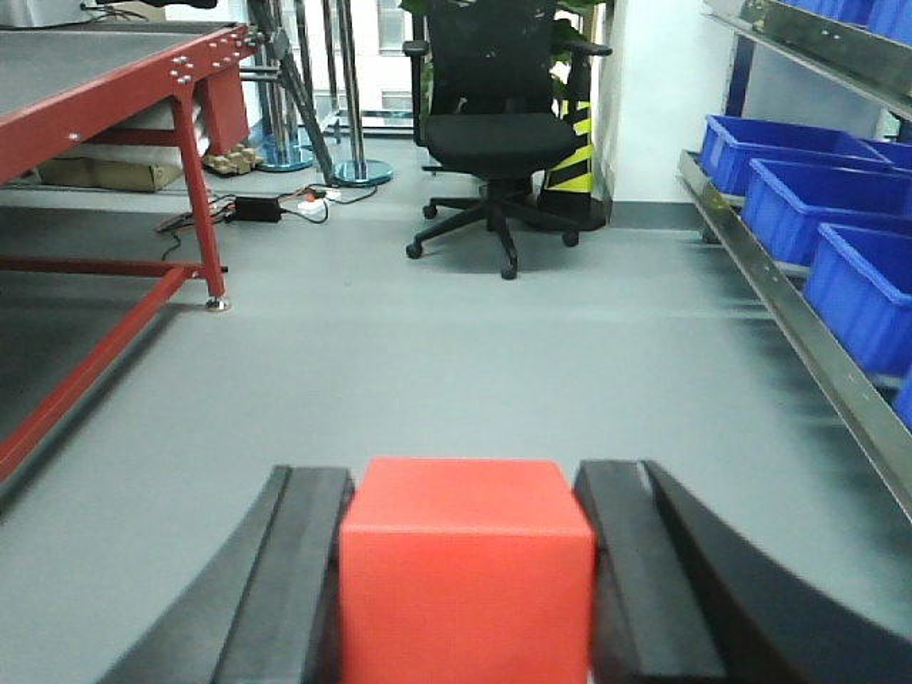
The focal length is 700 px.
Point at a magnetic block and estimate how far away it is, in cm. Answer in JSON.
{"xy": [466, 556], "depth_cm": 8.9}
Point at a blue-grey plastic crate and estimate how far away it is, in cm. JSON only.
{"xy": [859, 281], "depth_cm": 135.6}
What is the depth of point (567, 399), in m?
1.81
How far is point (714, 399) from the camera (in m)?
1.81
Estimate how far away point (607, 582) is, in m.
0.09
